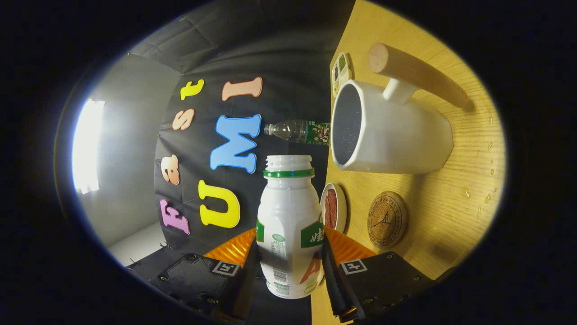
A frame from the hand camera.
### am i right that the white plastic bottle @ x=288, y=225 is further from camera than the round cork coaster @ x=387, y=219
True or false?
False

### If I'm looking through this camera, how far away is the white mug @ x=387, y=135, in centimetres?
7.5 centimetres

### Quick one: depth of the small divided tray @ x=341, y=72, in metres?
0.373 metres

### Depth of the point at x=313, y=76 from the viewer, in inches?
27.0 inches

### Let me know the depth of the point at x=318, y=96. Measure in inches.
27.5 inches

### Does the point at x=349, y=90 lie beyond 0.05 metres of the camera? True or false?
True

